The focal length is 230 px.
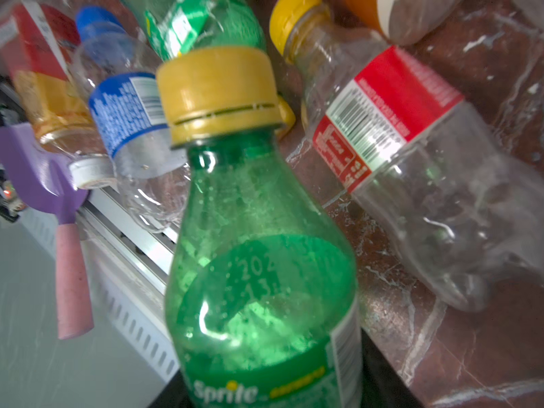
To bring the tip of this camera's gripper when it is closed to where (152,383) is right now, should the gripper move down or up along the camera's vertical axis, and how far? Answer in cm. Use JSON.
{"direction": "down", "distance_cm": 11.2}

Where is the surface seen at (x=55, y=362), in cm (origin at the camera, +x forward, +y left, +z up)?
(28.8, 25.9, -17.9)

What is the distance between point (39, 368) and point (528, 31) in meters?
0.54

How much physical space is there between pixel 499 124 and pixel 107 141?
0.750 ft

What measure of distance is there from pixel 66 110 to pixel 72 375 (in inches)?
11.01

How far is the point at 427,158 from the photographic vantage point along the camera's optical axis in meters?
0.08

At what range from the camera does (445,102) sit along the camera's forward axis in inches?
3.20

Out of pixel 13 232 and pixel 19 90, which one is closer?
pixel 19 90

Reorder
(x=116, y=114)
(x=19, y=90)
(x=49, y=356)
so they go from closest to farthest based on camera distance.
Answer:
(x=116, y=114), (x=19, y=90), (x=49, y=356)

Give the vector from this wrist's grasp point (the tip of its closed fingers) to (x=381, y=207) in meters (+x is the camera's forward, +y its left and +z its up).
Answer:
(0.002, -0.043, 0.049)

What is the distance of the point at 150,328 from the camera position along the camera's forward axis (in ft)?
0.73

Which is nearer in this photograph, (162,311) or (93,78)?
(93,78)

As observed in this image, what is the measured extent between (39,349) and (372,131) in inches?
17.13

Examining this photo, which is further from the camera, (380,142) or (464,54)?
(464,54)

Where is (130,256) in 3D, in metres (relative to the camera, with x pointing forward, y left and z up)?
(0.233, 0.138, -0.048)

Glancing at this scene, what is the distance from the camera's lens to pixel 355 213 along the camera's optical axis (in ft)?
0.49

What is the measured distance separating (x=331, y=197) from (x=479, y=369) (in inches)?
5.02

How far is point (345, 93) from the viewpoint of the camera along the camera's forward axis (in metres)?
0.09

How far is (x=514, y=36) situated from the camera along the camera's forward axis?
113 millimetres

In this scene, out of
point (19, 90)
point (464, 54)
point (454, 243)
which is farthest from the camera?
point (19, 90)

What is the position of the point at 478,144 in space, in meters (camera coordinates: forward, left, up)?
(0.078, -0.074, 0.020)

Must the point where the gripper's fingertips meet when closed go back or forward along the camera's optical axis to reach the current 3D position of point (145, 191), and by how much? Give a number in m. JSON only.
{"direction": "forward", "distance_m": 0.051}

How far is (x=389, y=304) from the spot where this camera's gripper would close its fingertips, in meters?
0.09

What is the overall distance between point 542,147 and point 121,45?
9.95 inches

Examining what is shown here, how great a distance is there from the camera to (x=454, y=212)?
0.08 metres

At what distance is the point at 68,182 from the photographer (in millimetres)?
252

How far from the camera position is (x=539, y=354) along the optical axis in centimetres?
11.6
